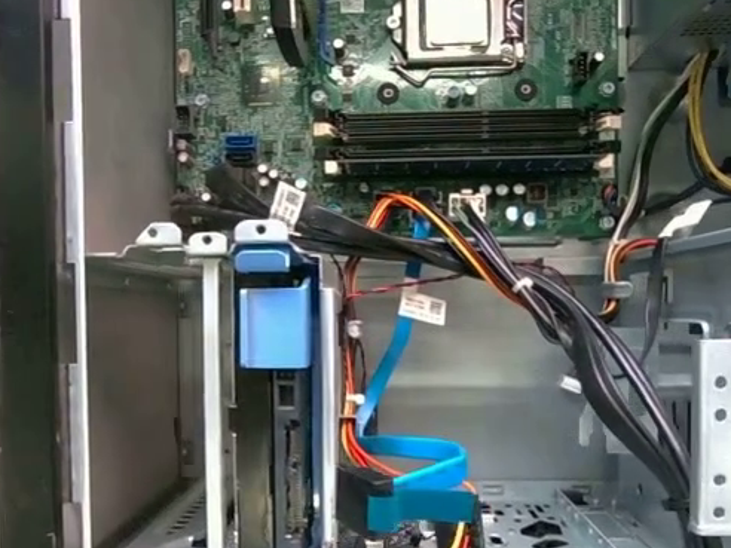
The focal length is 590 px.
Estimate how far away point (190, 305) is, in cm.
35.2
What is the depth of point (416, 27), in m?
0.318
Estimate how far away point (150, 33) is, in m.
0.303
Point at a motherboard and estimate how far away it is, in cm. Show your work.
Position in the image: (450, 85)
Opposite edges: (177, 101), (620, 101)
Size in pixels = 620 - 177 = 443 px
Real size ≈ 24.4 cm
Distance from the camera = focal length × real size / size in pixels = 590 × 24.4 / 443 = 32.5 cm
